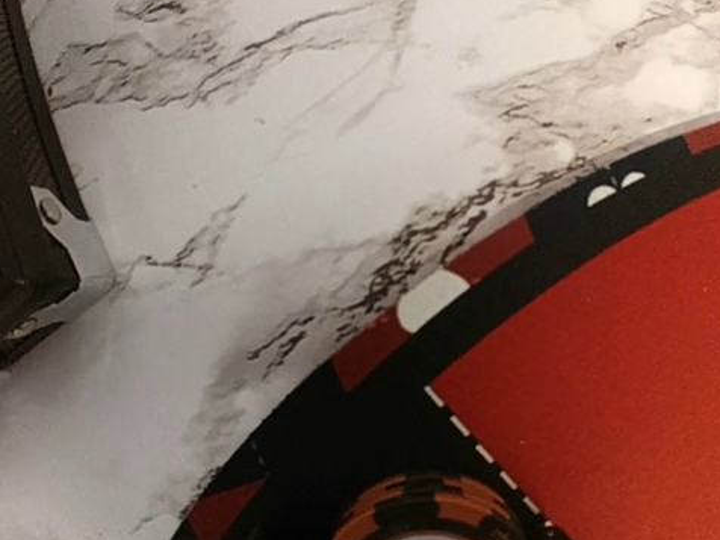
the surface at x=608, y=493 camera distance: 8.8 centimeters
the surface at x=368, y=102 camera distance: 10.0 centimeters
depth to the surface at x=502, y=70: 9.7 centimeters
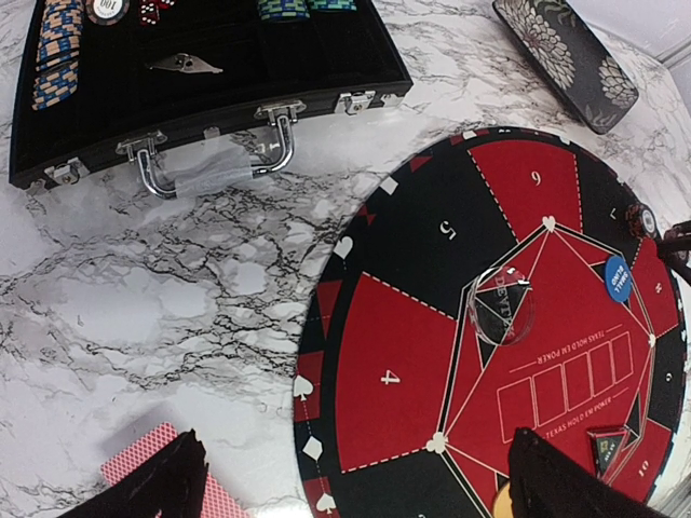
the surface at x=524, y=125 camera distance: 31.2 centimeters
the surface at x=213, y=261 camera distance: 22.3 centimeters
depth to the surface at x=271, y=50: 23.3 centimeters
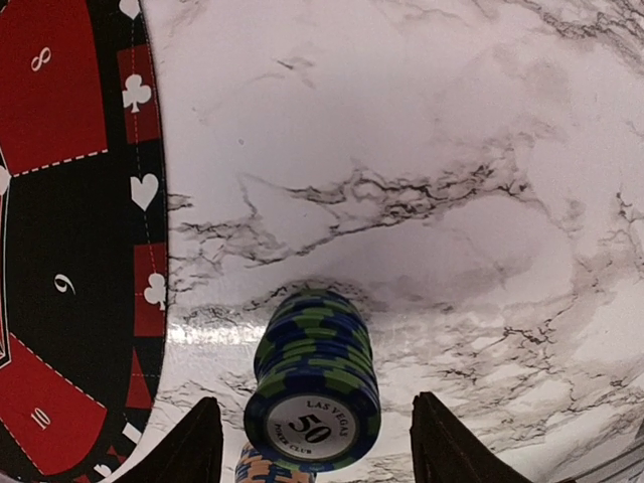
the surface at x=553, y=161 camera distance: 12.7 centimeters
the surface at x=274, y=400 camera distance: 8.9 centimeters
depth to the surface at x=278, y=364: 9.8 centimeters
